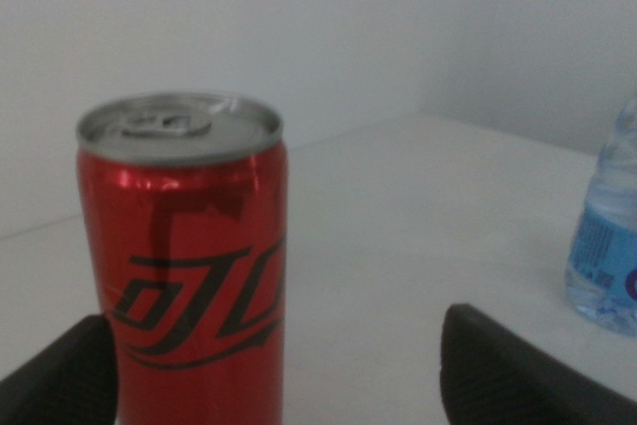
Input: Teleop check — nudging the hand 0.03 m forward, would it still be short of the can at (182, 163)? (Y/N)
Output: Y
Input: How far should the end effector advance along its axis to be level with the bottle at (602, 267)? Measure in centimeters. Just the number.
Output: 14.3
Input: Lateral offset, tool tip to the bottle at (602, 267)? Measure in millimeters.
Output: right by 169
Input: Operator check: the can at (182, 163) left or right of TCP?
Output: left
